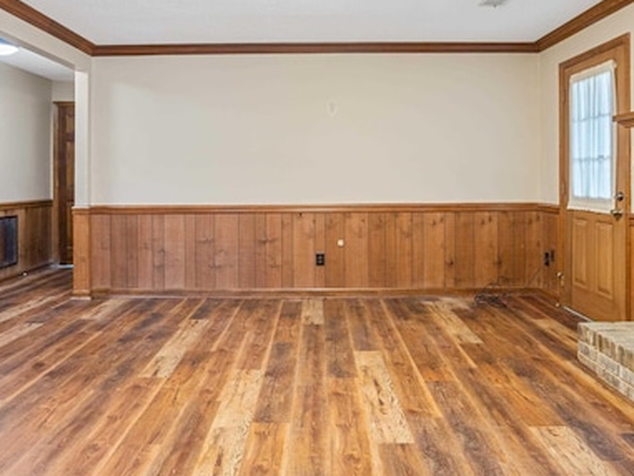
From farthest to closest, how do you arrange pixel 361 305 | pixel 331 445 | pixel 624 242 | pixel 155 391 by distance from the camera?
pixel 361 305 > pixel 624 242 > pixel 155 391 > pixel 331 445

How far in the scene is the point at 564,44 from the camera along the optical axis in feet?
16.0

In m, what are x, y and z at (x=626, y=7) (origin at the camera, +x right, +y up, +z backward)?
(2.13, 1.59, -3.89)

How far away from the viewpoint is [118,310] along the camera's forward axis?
499 cm

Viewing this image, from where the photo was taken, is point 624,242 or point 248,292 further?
point 248,292

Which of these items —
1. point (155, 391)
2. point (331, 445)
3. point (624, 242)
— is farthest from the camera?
point (624, 242)

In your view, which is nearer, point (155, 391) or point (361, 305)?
point (155, 391)

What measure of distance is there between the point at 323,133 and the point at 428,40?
1287 millimetres

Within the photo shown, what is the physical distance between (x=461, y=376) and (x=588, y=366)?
751mm

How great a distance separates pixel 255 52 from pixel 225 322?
254 cm

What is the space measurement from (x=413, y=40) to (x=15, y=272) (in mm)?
5016

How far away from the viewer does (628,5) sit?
152 inches

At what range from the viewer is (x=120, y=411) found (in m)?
2.80

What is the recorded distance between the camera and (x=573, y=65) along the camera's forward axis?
4.73 meters

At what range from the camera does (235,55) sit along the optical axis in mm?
5413

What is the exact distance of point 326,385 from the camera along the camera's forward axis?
123 inches

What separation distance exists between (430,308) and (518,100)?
2.19 m

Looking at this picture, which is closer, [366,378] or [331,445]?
[331,445]

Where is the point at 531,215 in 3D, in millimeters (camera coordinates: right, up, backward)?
(2060, 219, -5492)

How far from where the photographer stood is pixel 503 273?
550 cm

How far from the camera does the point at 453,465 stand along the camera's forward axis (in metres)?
2.24

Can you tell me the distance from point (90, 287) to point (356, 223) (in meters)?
2.62

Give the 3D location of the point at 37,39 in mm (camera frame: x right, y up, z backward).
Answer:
(-2160, 1541, -4441)
